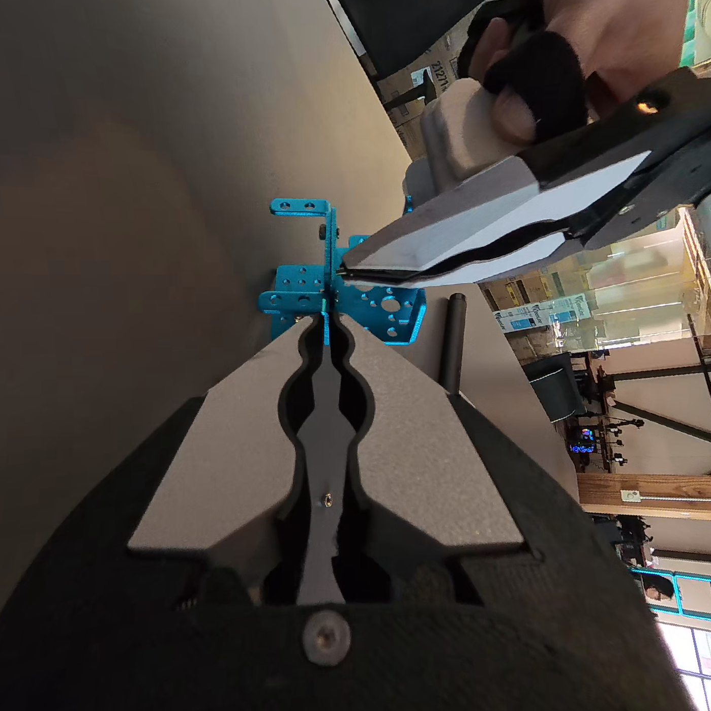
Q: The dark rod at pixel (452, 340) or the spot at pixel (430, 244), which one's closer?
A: The spot at pixel (430, 244)
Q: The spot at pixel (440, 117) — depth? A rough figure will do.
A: About 15cm
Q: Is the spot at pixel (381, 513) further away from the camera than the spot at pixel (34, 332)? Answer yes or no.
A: No
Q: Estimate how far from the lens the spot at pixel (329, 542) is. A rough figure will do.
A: About 19cm
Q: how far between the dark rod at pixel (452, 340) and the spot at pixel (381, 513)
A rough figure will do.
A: About 30cm
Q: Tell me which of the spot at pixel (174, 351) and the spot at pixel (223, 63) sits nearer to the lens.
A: The spot at pixel (174, 351)
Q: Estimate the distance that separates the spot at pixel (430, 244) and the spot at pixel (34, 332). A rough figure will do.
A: About 12cm
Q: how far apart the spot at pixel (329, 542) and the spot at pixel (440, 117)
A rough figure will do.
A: About 19cm
